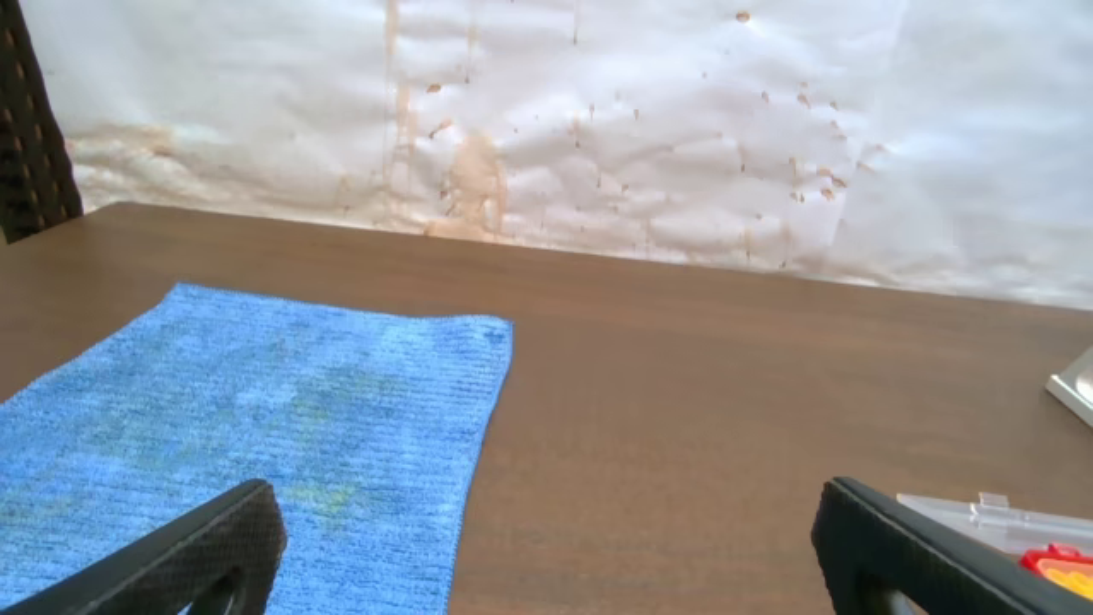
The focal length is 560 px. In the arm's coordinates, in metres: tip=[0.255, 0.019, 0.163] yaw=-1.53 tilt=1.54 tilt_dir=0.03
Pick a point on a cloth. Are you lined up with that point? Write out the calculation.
Cloth: at (316, 398)
Where the gripper would land if it went straight down: below the image
Error right in the image ~ -0.144 m
Error up in the image ~ 0.219 m
Image right, in the arm's axes = (cos(yaw), sin(yaw)) = (cos(-1.53), sin(-1.53)) = (0.041, -0.999)
Image up, in the arm's axes = (-sin(yaw), cos(yaw)) = (0.999, 0.041)
Move = error right * image right + error up * image up = -0.144 * (0.041, -0.999) + 0.219 * (0.999, 0.041) = (0.213, 0.153) m
New position = tip + move = (0.255, 0.019) + (0.213, 0.153) = (0.468, 0.172) m
Distance to move = sqrt(0.213**2 + 0.153**2) = 0.262 m
Lined up (within 0.02 m)? 0.262 >= 0.02, so no
